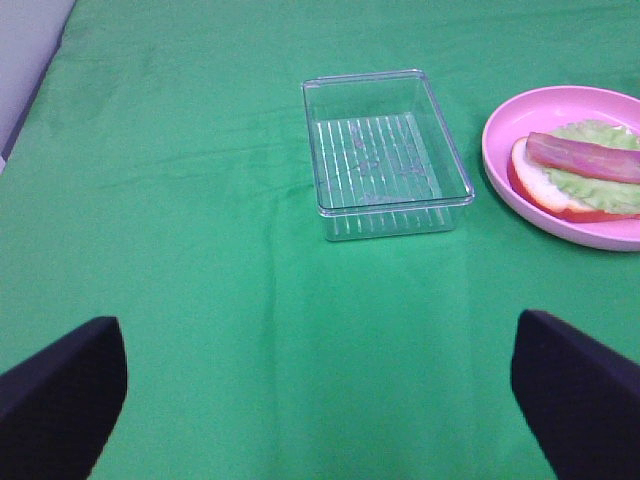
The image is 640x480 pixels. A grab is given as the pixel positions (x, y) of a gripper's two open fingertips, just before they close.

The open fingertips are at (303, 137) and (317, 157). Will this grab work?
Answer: No

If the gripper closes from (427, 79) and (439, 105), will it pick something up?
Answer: No

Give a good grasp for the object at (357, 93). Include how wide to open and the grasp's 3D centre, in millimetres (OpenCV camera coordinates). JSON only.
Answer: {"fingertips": [[416, 156], [464, 153]], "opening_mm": 47, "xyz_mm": [122, -63, 492]}

